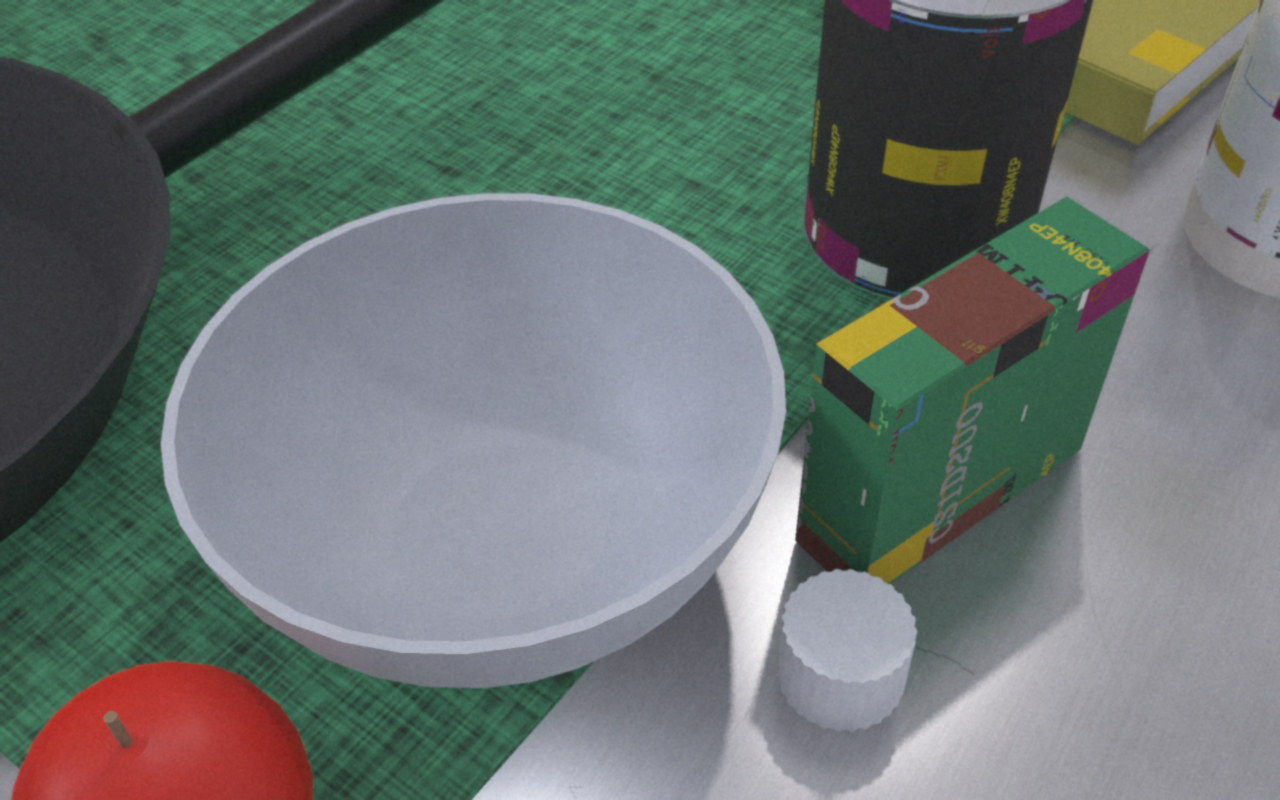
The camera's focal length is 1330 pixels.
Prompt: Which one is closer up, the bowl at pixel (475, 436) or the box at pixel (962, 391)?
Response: the box

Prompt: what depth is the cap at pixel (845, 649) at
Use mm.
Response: 315 millimeters

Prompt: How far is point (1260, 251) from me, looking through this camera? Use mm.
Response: 418 millimeters

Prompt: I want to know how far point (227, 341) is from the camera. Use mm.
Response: 341 millimeters

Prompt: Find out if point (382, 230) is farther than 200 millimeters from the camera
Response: yes

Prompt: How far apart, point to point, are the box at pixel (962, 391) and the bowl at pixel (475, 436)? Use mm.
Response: 144 millimeters

